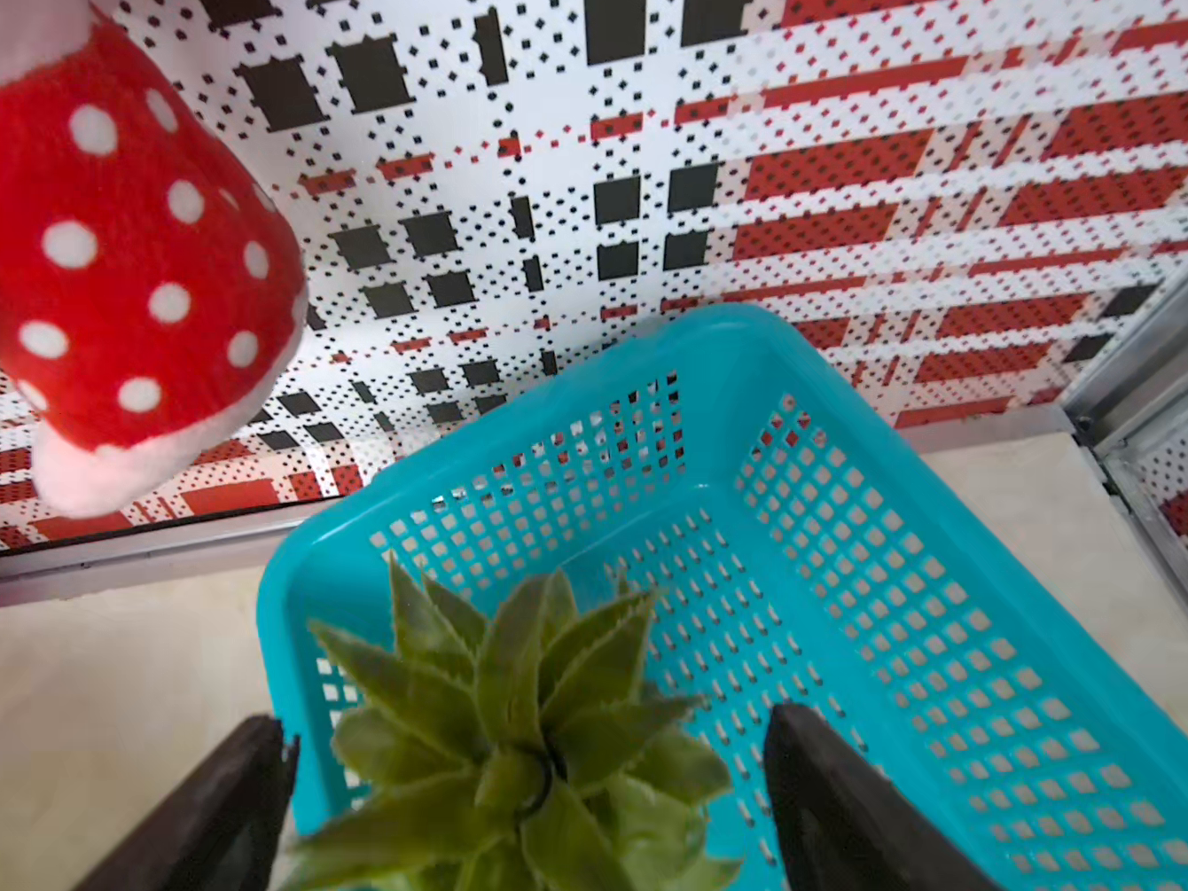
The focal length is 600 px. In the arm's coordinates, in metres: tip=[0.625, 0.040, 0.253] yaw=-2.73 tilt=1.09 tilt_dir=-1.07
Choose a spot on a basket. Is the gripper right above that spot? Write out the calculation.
Basket: at (699, 463)
Going straight down, the gripper lands at: (547, 789)
Gap right in the image ~ 0.072 m
Gap up in the image ~ 0.170 m
Image right, in the arm's axes = (cos(yaw), sin(yaw)) = (cos(-2.73), sin(-2.73)) = (-0.916, -0.400)
Image up, in the arm's axes = (-sin(yaw), cos(yaw)) = (0.400, -0.916)
Move = gap right * image right + gap up * image up = 0.072 * (-0.916, -0.400) + 0.170 * (0.400, -0.916) = (0.002, -0.185) m
Goal = tip + move = (0.625, 0.040) + (0.002, -0.185) = (0.627, -0.145) m
Length of the move = sqrt(0.002**2 + (-0.185)**2) = 0.185 m
Lined up (within 0.02 m)? 0.185 >= 0.02, so no
